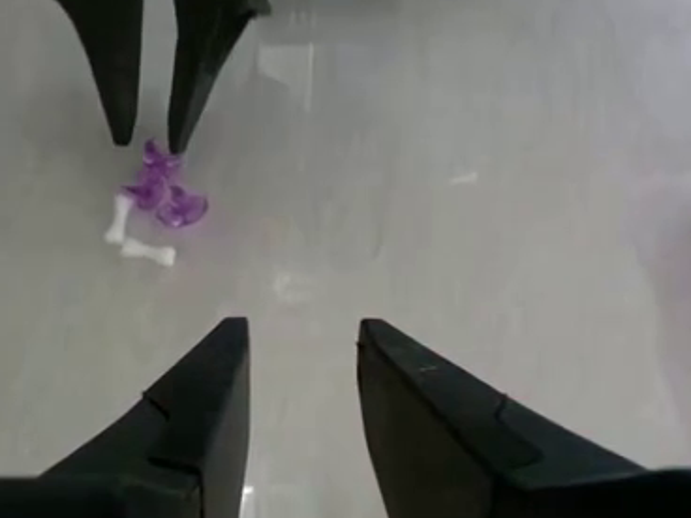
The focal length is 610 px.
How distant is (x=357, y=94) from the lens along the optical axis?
318mm

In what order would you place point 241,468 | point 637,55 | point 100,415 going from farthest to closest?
point 637,55 → point 100,415 → point 241,468

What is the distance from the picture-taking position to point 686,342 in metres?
0.265

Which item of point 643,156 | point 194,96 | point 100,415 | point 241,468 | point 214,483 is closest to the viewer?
point 214,483

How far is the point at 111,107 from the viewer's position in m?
0.267

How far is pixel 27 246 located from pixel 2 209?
2.7 centimetres

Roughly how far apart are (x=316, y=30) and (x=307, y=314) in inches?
6.64

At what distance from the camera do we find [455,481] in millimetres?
72

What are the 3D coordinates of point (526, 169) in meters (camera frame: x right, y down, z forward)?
(0.083, -0.042, 0.300)

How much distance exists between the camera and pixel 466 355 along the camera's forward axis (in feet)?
0.845

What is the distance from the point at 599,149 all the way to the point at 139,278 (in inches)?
8.82

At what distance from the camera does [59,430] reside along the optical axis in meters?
0.233

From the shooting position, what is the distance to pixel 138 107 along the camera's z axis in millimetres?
309

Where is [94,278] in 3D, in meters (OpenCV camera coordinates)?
(-0.113, 0.009, 0.264)

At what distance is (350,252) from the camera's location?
0.276 metres

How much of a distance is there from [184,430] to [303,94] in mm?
272

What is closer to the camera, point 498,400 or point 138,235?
point 498,400

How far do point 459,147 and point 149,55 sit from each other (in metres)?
0.175

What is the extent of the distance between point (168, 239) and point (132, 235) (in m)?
0.017

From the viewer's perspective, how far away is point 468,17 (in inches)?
13.62

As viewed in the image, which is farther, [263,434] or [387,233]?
[387,233]

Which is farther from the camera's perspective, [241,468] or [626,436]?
[626,436]

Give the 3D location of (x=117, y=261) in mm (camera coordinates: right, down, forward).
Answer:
(-104, 1, 268)
